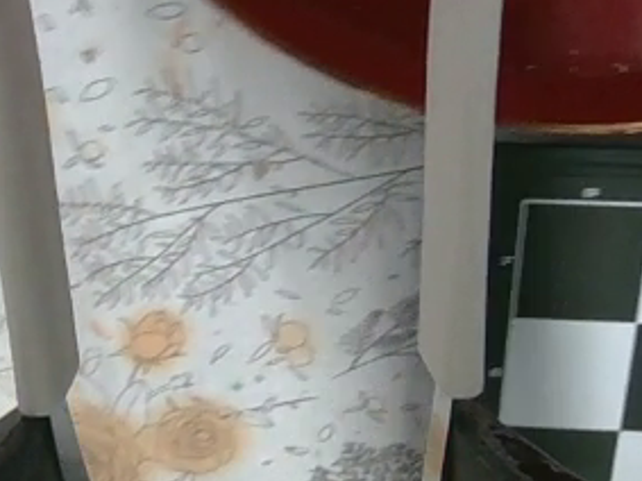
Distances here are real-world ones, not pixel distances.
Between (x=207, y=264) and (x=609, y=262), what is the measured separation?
120mm

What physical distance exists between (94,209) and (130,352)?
0.050 m

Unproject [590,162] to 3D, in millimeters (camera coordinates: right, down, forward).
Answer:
(72, -21, 273)

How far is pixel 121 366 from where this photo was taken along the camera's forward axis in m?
0.323

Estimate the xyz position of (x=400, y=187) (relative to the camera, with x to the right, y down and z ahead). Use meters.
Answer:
(0.023, -0.016, 0.299)

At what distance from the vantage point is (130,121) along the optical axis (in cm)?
29.5

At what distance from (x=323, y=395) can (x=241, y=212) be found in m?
0.068

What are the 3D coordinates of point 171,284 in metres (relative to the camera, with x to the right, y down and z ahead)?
(-0.048, 0.014, 0.312)

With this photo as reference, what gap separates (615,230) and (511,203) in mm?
30

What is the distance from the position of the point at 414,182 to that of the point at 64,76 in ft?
0.358

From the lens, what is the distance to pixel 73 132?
0.972ft

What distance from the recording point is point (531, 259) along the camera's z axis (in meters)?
0.284

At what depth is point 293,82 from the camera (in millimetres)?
290

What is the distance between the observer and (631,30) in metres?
0.277

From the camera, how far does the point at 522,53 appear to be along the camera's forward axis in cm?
28.0

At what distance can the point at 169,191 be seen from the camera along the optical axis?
11.88 inches

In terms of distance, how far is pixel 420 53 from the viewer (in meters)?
0.277
